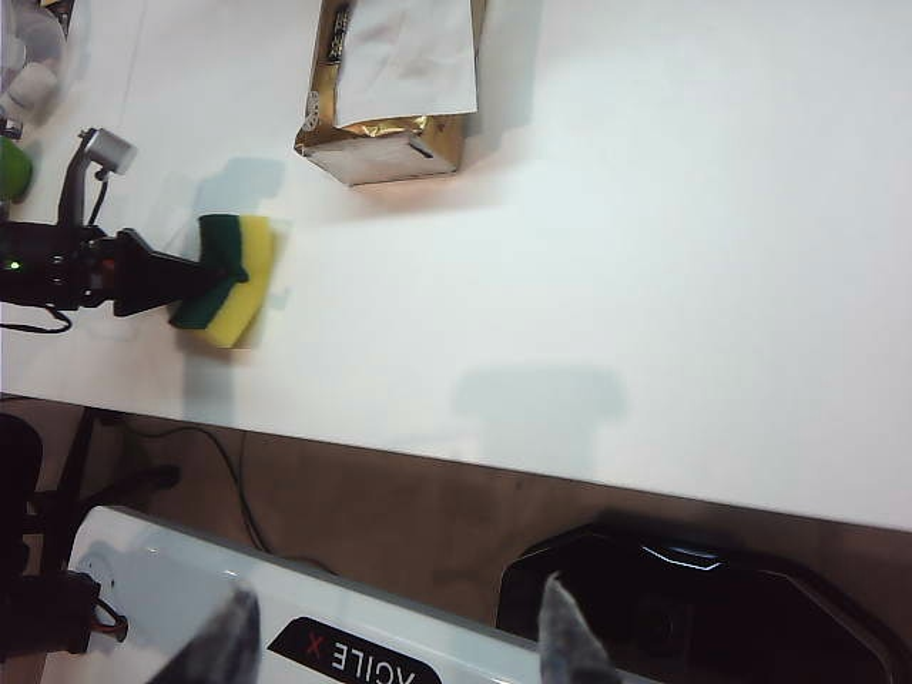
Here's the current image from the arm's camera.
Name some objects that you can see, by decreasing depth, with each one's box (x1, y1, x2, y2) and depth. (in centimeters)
clear plastic container: [0, 0, 66, 123], 77.4 cm
green round object: [0, 137, 33, 201], 76.6 cm
brown cardboard box: [295, 0, 484, 185], 38.2 cm
white paper: [335, 0, 477, 127], 37.3 cm

